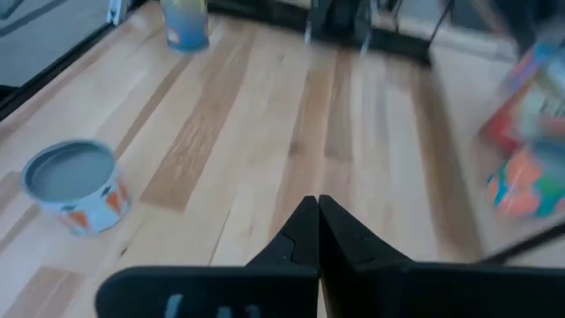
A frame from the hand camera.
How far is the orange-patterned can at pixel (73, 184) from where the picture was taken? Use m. It's about 0.235 m away.
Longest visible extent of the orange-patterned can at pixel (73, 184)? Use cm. Estimated 8.6 cm.
